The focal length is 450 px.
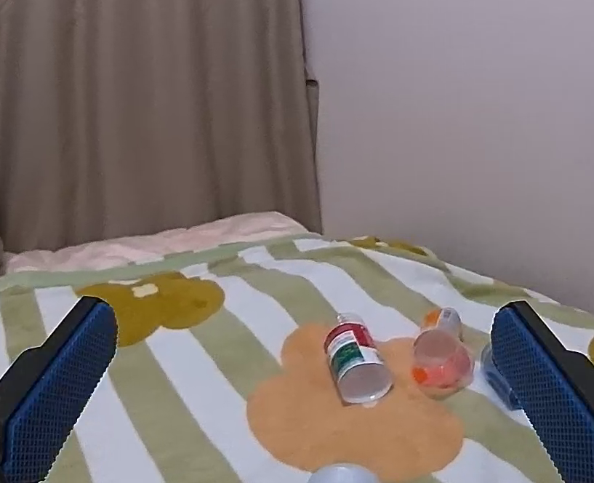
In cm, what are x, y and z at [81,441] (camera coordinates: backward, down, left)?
(-44.2, 24.2, 24.7)

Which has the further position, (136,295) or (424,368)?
(136,295)

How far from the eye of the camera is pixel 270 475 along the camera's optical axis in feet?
1.356

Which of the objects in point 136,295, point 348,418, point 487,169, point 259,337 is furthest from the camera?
point 487,169

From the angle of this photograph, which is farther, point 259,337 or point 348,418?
point 259,337

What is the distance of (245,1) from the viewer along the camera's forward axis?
1.104 metres

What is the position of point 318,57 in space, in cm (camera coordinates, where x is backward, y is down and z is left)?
(-119.2, -52.0, -6.0)

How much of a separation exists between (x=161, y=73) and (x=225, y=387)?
0.859 meters

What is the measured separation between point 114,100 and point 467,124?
850 millimetres

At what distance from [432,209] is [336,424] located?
65.0 centimetres

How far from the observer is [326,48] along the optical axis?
1.155 meters

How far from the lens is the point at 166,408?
1.665ft

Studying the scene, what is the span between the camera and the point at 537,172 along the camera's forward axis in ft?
2.458

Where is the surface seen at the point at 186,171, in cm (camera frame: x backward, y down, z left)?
(-119.7, -18.9, 30.5)

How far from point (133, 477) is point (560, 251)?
78.4 centimetres

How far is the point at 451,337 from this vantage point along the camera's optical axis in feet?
1.727

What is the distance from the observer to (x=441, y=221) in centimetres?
98.6

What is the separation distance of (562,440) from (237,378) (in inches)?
20.54

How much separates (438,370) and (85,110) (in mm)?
996

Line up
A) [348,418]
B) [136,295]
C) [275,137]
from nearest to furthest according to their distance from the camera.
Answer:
[348,418], [136,295], [275,137]

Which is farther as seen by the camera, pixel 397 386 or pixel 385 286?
pixel 385 286

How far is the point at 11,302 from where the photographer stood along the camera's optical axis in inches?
26.70

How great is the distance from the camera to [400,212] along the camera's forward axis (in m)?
1.089
